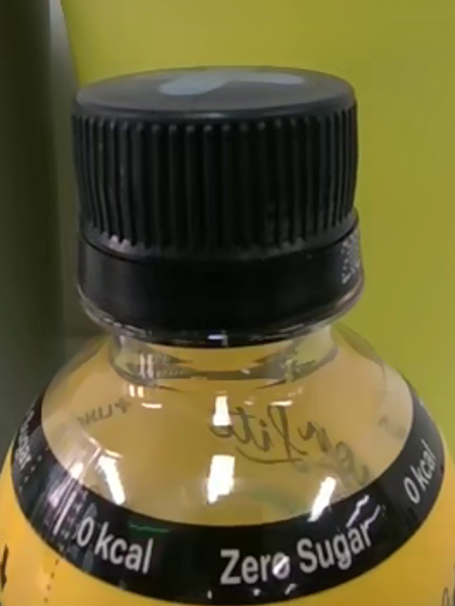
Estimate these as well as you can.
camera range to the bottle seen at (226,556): 3 inches
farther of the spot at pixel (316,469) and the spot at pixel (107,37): the spot at pixel (107,37)
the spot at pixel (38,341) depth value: 12 inches
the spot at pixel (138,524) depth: 3 inches
